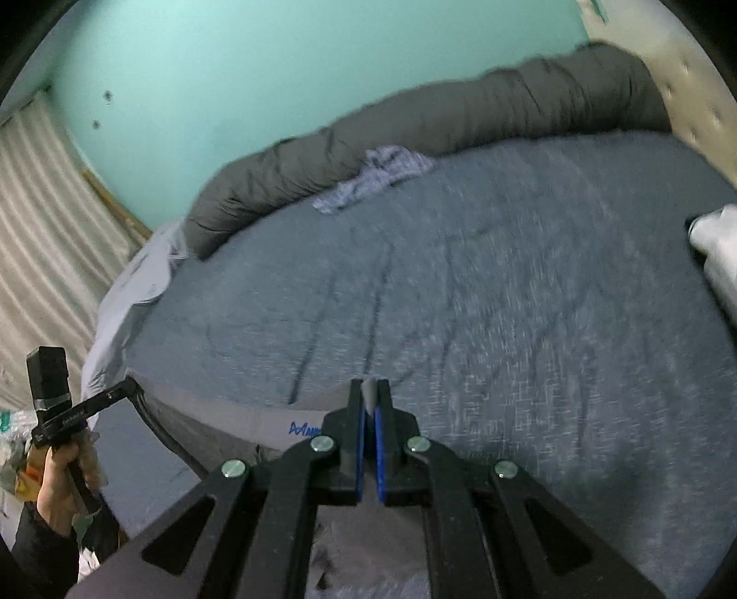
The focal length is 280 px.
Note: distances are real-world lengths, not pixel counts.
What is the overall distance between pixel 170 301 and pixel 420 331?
3.348 ft

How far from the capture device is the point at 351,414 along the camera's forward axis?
0.096 meters

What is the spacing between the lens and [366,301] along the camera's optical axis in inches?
17.60

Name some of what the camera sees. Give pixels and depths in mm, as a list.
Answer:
- pale grey sheet [133, 295]: 982 mm

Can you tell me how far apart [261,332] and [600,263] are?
58.7 centimetres

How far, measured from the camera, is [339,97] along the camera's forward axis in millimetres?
831

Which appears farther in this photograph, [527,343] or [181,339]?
[181,339]

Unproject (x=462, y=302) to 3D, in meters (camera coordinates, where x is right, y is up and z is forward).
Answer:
(0.125, 0.019, 0.366)

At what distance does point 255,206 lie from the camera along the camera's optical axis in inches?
34.05

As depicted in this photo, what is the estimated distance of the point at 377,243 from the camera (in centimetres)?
53.7

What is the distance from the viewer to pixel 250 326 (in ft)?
1.819

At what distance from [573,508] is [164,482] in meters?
0.661

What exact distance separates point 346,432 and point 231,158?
1435 mm

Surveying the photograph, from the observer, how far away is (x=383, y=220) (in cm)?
58.6

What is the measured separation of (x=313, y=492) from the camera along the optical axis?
66 mm

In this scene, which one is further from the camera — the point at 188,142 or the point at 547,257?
the point at 188,142

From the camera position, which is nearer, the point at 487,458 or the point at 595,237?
the point at 487,458

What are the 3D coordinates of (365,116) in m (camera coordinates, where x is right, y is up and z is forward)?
(-0.010, 0.617, 0.720)
